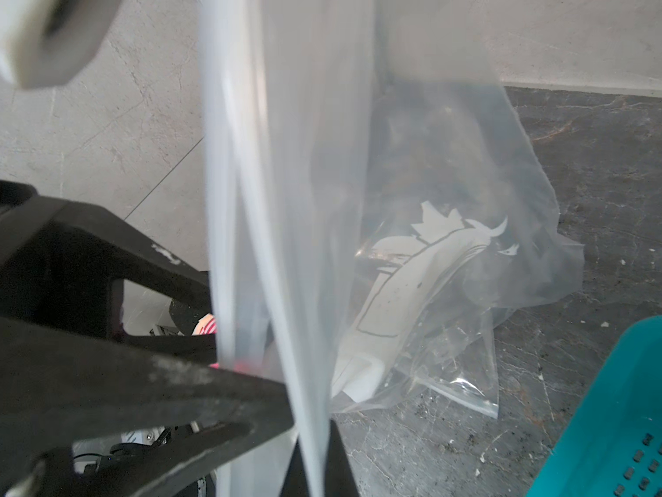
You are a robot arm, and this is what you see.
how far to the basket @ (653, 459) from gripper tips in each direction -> right 25.7 centimeters, down 14.3 centimeters and forward 8.3 centimeters
